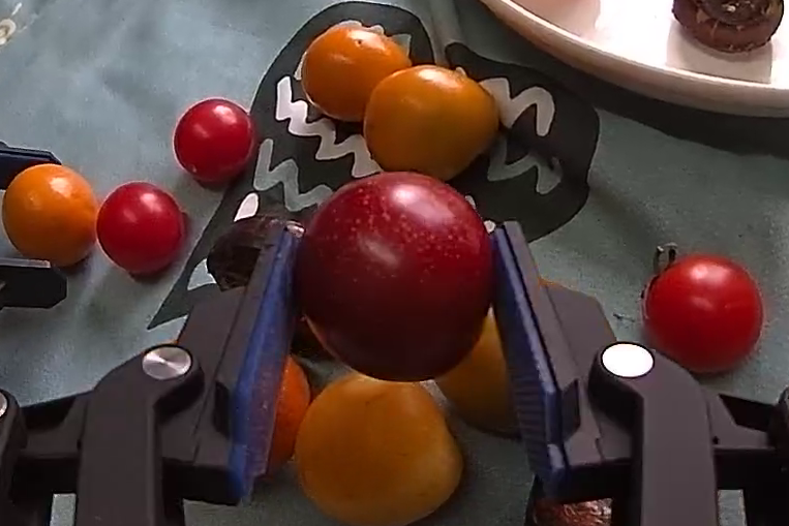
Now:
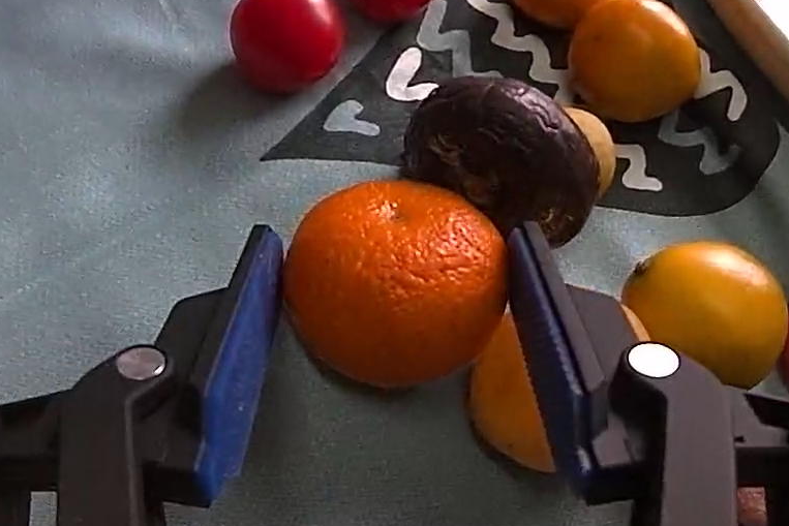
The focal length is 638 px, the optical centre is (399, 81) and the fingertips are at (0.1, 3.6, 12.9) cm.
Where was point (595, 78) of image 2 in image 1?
[385, 160]
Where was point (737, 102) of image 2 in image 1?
[544, 116]
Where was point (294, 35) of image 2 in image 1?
[138, 231]
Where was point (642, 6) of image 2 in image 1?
[414, 75]
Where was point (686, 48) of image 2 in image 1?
[464, 94]
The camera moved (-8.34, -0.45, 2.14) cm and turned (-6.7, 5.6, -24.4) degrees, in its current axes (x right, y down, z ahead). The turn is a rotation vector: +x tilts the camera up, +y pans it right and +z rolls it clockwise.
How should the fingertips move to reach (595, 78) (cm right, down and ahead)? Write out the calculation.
Same point in image 1: (385, 160)
Lens distortion: small
Corrected for the turn = (385, 160) rotated by (6.7, -5.6, 24.4) degrees = (308, 62)
Shift in x = 308 − 595 = -287 px
Pixels from centre = 308 − 399 = -91 px
Depth = (focal length × move right − pixels from centre × move ahead) ÷ shift = (638 × (-8.34) − (-91) × 2.14) ÷ (-287) = (-5320.92 − (-194.74)) ÷ (-287) = -5126.18 ÷ (-287) = 17.9 cm
Right of the camera = (x − centre x) × depth ÷ focal length = (595 − 399) × 17.9 ÷ 638 = 5.5 cm
Down from the camera = (y − centre y) × depth ÷ focal length = (78 − 81) × 17.9 ÷ 638 = -0.1 cm
From the fingertips = (right, down, depth) − fingertips = (5.5, -0.1, 17.9) − (0.1, 3.6, 12.9) = (5.4, -3.7, 5.0) cm
Is that point where the fingertips would close? no
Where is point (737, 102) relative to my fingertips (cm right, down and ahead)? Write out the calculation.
Same point in image 1: (544, 116)
Lens distortion: too large to triangulate
Depth ≈ 18.1 cm
Right of the camera ≈ 10.7 cm
Down from the camera ≈ 0.7 cm
From the fingertips = (right, down, depth) − fingertips = (10.7, 0.7, 18.1) − (0.1, 3.6, 12.9) = (10.6, -2.9, 5.2) cm
Is that point where the fingertips would close? no
